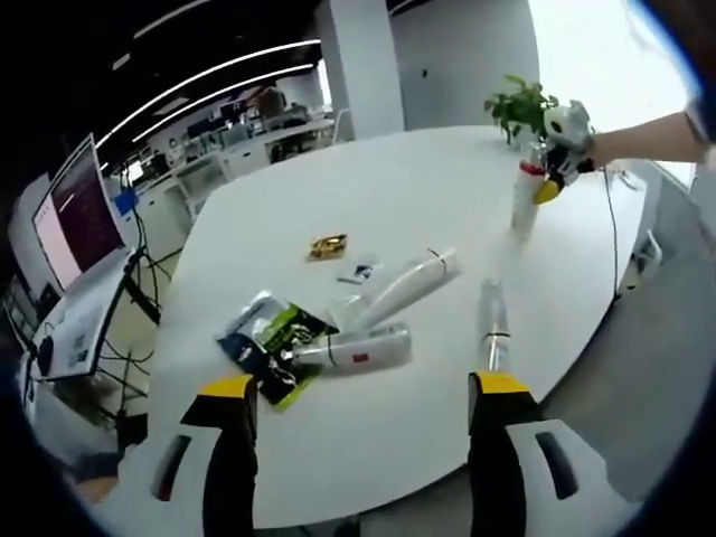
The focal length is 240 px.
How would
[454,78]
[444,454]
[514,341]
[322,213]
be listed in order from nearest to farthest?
[444,454] → [514,341] → [322,213] → [454,78]

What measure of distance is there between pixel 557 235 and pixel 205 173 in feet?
7.026

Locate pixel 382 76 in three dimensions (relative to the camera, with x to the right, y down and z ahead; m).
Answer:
(0.231, -2.355, 2.203)

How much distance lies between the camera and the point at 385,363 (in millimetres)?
237

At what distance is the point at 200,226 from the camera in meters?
0.615

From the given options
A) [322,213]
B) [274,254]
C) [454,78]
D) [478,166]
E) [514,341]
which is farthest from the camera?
[454,78]

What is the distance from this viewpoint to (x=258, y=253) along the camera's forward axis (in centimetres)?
43.3

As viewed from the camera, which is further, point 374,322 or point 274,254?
point 274,254

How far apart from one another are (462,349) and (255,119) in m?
4.600

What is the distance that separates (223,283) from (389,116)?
9.961 feet

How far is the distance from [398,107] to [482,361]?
322.4cm

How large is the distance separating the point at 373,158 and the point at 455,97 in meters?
2.611

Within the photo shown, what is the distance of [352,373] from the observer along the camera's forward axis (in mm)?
233

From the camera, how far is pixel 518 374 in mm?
193

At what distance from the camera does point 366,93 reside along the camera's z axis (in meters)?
2.290

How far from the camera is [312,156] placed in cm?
98.1

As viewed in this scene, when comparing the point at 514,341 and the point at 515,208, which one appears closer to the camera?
the point at 514,341

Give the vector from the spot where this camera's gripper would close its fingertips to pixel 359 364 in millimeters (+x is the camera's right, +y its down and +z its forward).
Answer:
(-1, 52, 116)

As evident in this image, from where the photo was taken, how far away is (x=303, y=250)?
414 mm

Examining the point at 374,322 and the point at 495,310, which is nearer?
the point at 495,310

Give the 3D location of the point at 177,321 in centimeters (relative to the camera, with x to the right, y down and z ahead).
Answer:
(-33.4, 9.5, 32.2)

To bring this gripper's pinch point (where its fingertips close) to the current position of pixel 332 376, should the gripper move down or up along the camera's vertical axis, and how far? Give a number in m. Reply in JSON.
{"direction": "down", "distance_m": 0.064}

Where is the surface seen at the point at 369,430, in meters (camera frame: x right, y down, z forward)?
(0.006, 0.150, 0.185)

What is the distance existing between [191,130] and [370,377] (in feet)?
17.999

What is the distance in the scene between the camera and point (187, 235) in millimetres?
2004

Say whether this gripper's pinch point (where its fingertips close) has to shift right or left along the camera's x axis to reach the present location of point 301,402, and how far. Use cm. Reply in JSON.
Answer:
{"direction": "left", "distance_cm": 6.2}

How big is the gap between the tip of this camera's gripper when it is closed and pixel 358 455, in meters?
0.126
